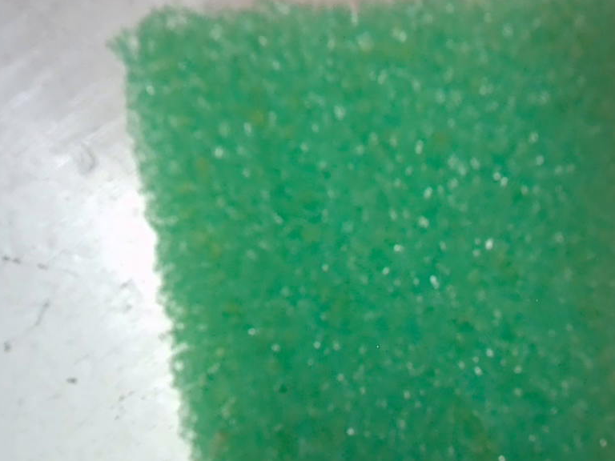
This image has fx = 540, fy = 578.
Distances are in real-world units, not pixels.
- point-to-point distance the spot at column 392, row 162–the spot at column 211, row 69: 1 in
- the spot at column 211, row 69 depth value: 3 in
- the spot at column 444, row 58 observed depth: 3 in
